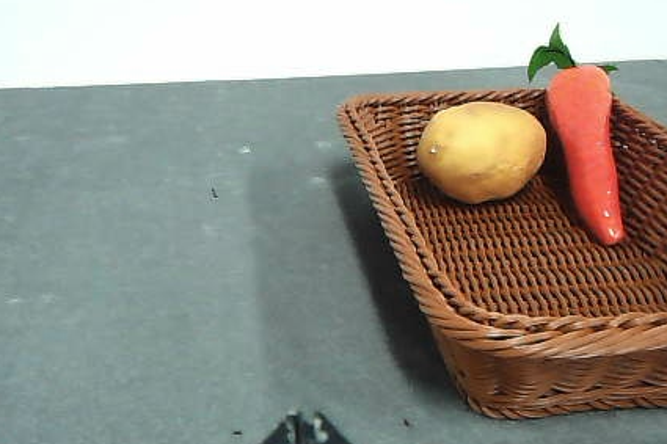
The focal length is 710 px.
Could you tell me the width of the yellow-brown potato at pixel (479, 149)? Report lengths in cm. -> The estimated width of the yellow-brown potato at pixel (479, 149) is 7.9cm.
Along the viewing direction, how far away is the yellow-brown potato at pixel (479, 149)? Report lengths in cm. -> The distance between the camera and the yellow-brown potato at pixel (479, 149) comes out to 43.2cm.
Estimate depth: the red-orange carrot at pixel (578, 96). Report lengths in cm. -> The scene depth at the red-orange carrot at pixel (578, 96) is 45.9cm.
